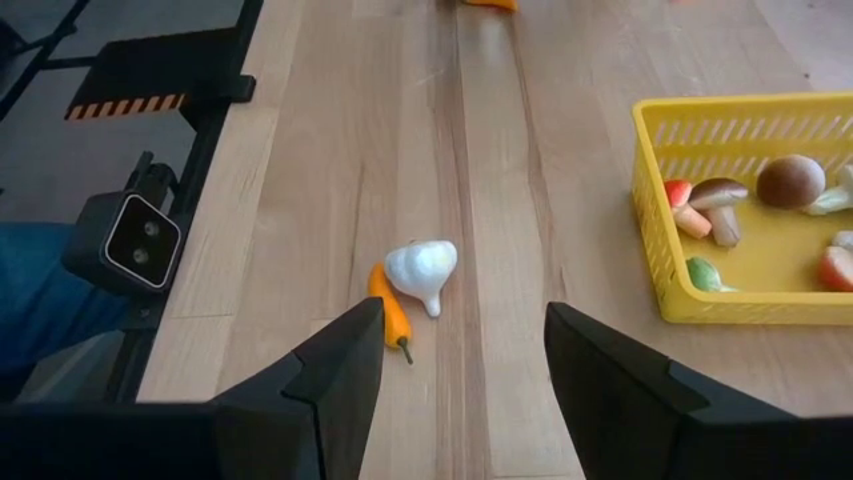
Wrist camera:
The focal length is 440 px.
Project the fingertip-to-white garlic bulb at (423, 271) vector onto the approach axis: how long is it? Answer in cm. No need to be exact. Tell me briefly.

Around 10 centimetres to go.

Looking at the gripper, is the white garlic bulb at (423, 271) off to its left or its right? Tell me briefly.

Left, I think.

